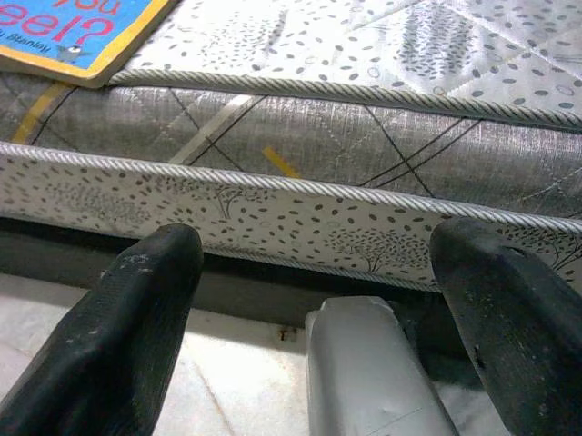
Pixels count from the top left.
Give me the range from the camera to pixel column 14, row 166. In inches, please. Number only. 13.7
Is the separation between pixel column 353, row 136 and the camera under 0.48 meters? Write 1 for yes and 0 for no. 1
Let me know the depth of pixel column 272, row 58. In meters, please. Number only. 0.277
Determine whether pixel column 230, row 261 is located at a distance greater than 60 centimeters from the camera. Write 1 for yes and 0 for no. 0
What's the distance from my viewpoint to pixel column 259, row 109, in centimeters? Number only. 26.1
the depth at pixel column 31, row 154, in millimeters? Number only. 326
